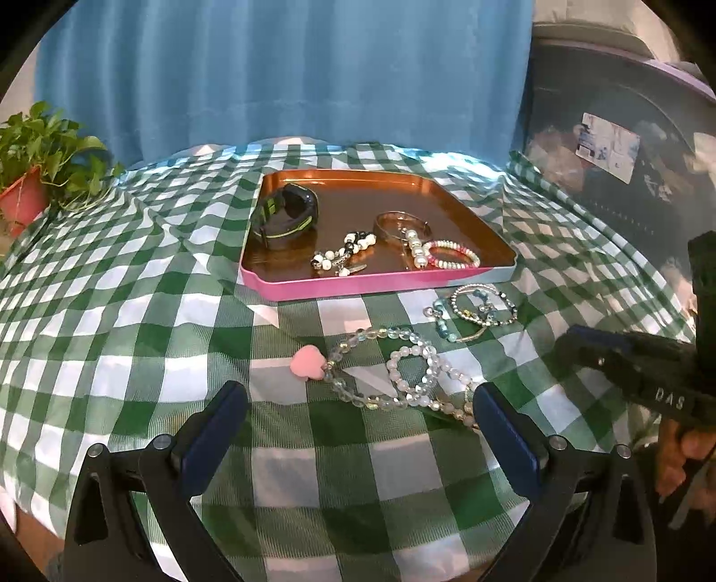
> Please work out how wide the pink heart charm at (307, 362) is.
1.9 centimeters
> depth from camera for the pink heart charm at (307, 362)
14.9 centimeters
